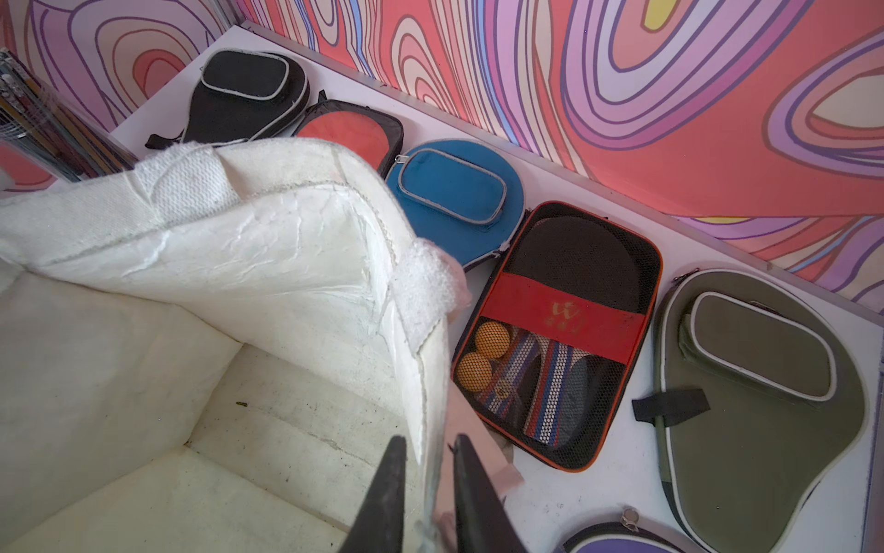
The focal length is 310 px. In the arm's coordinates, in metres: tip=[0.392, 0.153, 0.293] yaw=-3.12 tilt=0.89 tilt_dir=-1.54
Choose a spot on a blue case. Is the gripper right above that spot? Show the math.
Blue case: pixel (456, 187)
Where the gripper would land: (429, 452)
Offset right in the image ≈ 0.033 m
Offset up in the image ≈ 0.288 m
Image right, in the arm's axes = (cos(yaw), sin(yaw)) = (cos(-3.12), sin(-3.12)) = (-1.000, -0.022)
Image up, in the arm's axes = (-sin(yaw), cos(yaw)) = (0.022, -1.000)
Move = offset right * image right + offset up * image up = 0.033 * (-1.000, -0.022) + 0.288 * (0.022, -1.000) = (-0.027, -0.289) m
Goal = tip + move = (0.392, 0.153) + (-0.027, -0.289) = (0.365, -0.136) m
Distance to move = sqrt((-0.027)^2 + (-0.289)^2) = 0.290 m
Lined up (within 0.02 m)? 0.290 >= 0.02, so no
